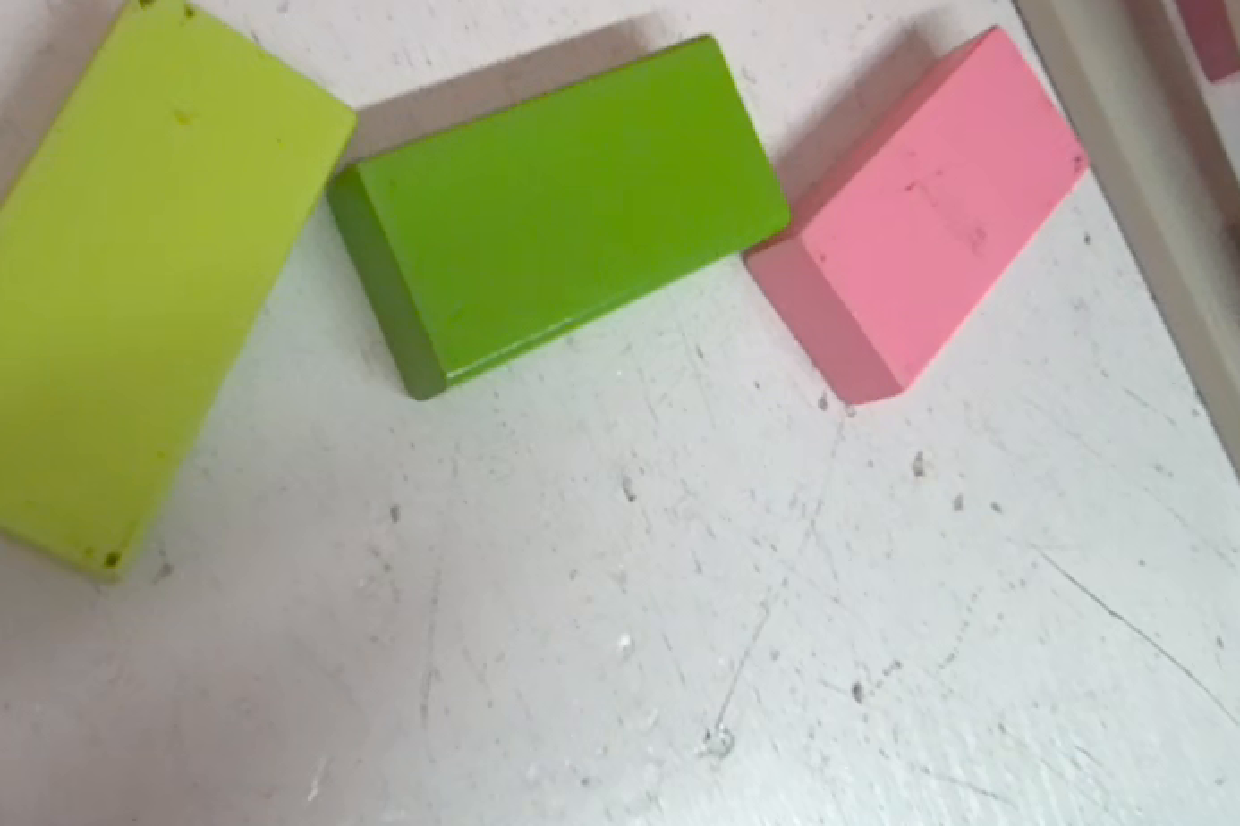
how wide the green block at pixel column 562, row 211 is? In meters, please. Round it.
About 0.03 m.
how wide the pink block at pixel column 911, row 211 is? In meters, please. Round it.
About 0.03 m.
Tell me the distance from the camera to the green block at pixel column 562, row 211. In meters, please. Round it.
About 0.16 m.
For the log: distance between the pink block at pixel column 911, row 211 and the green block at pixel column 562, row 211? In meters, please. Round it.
About 0.06 m.
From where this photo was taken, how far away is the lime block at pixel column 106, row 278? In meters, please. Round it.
About 0.13 m.
